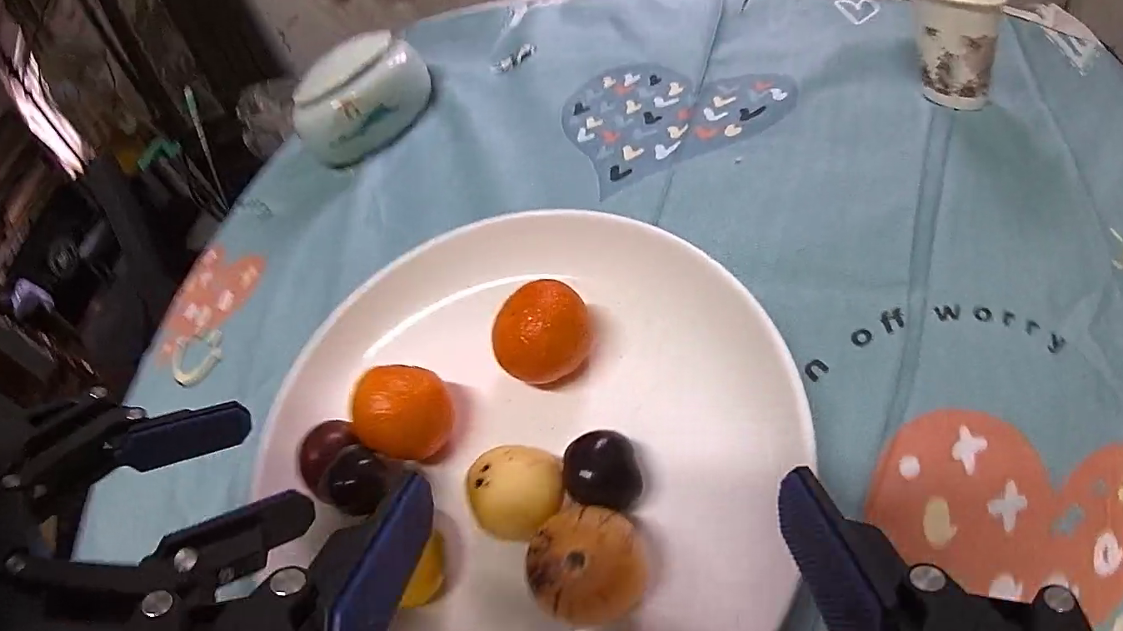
To end up at the orange fruit at x=543, y=331, should the cup be nudged left or right?
Answer:
left
In terms of width, is the orange fruit at x=543, y=331 larger than 20 mm? Reply YES or NO.
Answer:
YES
Which direction on screen, down or up, brings the orange fruit at x=543, y=331 to the cup?
Answer:
up
